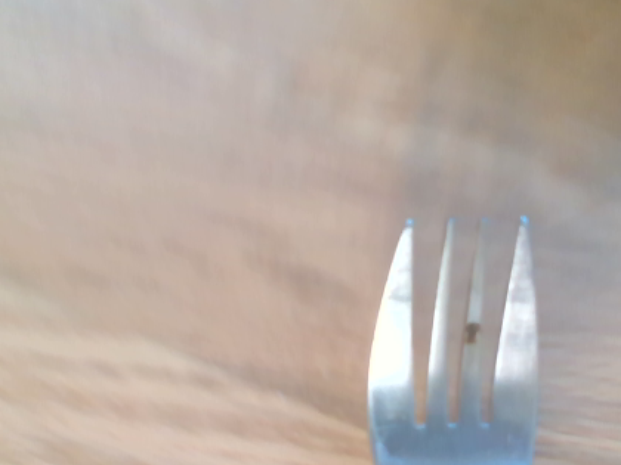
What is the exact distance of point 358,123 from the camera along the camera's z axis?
171 mm

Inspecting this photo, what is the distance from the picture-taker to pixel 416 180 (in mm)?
171

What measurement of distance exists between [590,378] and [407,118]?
0.060 metres

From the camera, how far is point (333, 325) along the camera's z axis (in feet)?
0.559

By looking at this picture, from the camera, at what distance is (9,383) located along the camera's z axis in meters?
0.170

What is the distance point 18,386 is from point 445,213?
88 mm

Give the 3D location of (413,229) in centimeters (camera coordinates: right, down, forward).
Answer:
(1.9, -0.1, 17.1)

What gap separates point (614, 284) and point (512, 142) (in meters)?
0.033

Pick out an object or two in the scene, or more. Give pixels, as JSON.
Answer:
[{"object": "fork", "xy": [453, 427]}]

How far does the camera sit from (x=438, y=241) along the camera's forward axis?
17.1cm

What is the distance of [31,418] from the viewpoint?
170 mm

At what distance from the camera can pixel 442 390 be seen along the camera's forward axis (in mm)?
167

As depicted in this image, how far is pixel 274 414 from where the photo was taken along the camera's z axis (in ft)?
0.558

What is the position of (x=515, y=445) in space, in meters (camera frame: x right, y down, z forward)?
(0.037, 0.038, 0.162)

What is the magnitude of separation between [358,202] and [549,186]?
36mm
